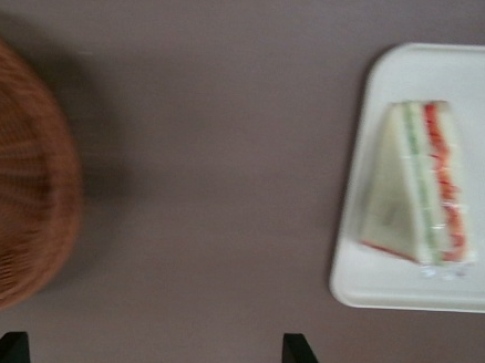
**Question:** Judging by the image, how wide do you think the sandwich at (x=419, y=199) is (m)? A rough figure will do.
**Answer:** 0.08 m

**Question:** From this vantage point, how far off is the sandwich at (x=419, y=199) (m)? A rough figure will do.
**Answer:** 0.33 m

